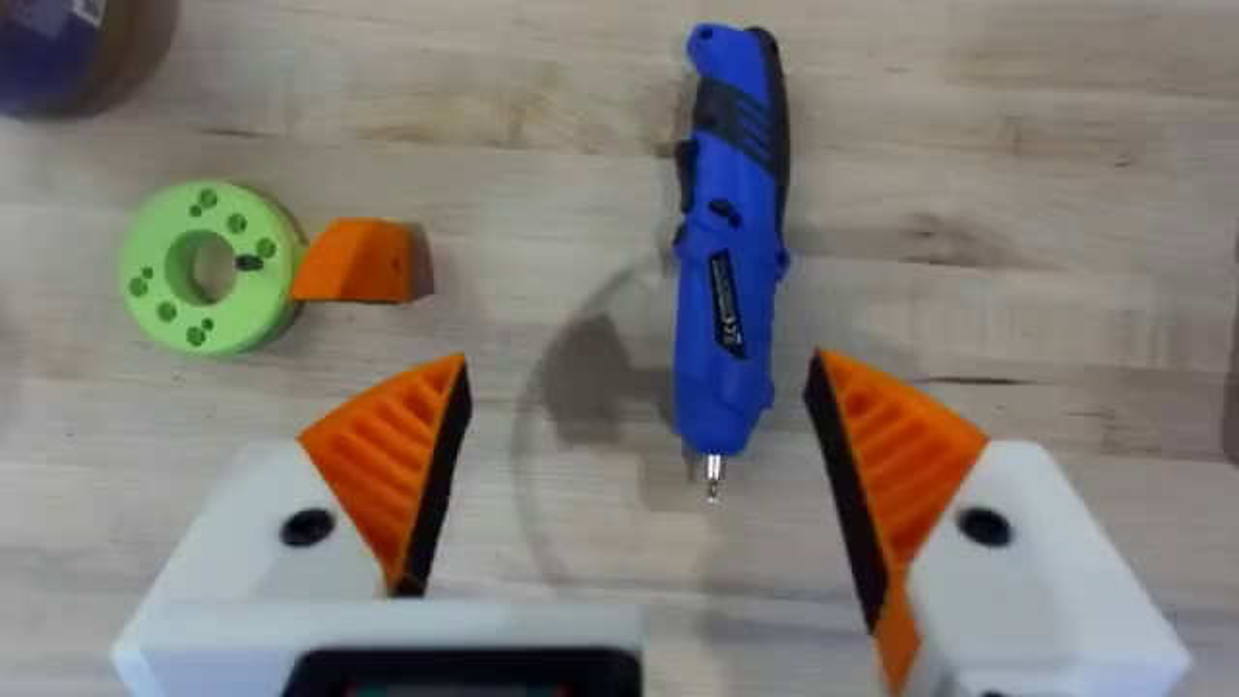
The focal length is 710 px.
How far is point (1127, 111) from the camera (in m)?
0.36
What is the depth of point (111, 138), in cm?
37.2
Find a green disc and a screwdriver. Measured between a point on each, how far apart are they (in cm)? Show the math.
Green disc: pixel (206, 266), depth ≈ 37.1 cm
Screwdriver: pixel (730, 233), depth ≈ 32.5 cm
Gap across the image ≈ 26.9 cm
Depth gap = 37.1 − 32.5 = 4.6 cm
Straight-line distance = √(gap across the image² + depth gap²) = √(26.9² + 4.6²) = 27.3 cm
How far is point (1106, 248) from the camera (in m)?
0.36
